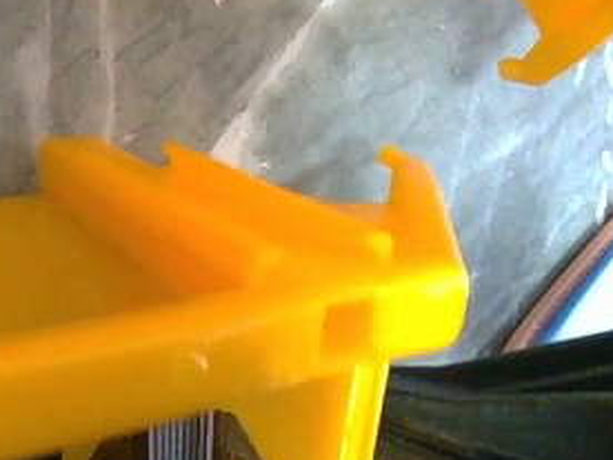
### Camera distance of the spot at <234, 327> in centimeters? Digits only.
7.8

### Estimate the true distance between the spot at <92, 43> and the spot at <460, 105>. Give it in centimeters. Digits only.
9.1

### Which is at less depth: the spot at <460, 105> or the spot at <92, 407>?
spot at <92, 407>

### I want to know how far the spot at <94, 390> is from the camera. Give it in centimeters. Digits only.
7.1

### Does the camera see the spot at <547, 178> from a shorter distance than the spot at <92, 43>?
No

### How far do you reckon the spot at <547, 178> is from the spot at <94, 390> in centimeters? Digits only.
18.1

